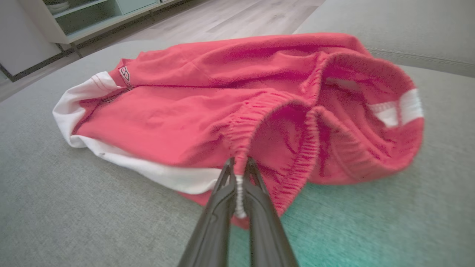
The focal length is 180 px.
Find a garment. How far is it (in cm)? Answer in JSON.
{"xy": [289, 100], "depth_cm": 10.1}
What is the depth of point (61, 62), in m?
1.496
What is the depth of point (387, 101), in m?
0.127
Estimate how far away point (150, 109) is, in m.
0.163
